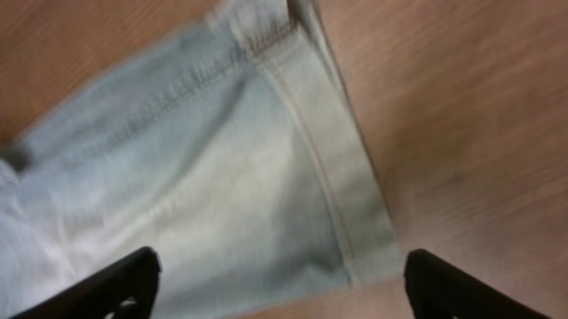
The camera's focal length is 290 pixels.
<question>What's the camera's distance to point (439,283)?</question>
<answer>about 7.5 centimeters</answer>
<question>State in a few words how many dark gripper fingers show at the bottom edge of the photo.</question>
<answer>Two gripper fingers</answer>
<question>What's the z-distance of the spot located at (222,177) from the camera?</question>
<answer>about 22.6 centimeters</answer>
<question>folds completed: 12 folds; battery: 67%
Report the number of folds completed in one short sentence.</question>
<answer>12 folds have been completed.</answer>
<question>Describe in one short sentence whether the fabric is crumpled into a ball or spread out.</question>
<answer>The fabric is spread out mostly flat.</answer>
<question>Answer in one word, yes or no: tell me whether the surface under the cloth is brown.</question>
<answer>Yes</answer>
<question>Let me know the depth of point (477,41).</question>
<answer>about 16.5 centimeters</answer>
